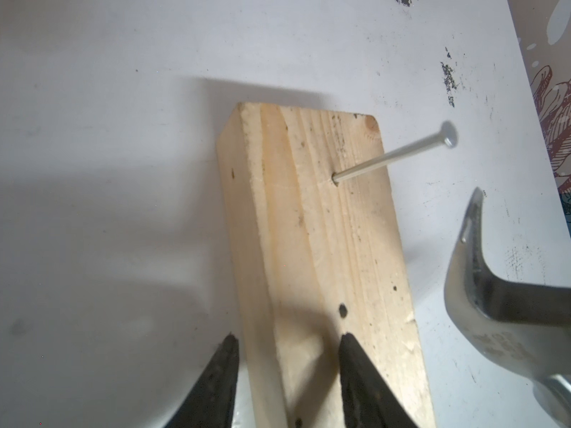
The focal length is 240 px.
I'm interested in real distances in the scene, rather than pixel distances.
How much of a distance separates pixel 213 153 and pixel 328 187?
6.1 cm

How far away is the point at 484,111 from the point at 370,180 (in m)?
0.294

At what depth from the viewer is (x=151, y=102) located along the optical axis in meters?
0.110

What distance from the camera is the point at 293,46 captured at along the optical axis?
15.7 centimetres

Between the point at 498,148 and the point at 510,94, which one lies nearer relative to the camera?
the point at 498,148

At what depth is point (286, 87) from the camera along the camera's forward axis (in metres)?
0.150

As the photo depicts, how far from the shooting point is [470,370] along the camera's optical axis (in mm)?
211

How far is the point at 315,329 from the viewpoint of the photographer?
0.305ft

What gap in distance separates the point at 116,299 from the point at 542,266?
0.475 meters

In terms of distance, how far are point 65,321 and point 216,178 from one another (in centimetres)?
7.7

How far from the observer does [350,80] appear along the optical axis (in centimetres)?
18.1

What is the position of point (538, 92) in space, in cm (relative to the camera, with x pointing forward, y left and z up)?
(44.5, -47.7, 21.4)

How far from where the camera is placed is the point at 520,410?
0.245 m

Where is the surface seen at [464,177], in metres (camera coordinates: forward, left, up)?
(0.250, -0.187, 0.036)

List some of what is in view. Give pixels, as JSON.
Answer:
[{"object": "nail", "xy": [390, 159]}]

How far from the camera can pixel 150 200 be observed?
106 millimetres

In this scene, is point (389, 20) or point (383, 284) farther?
point (389, 20)

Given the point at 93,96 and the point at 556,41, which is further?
the point at 556,41
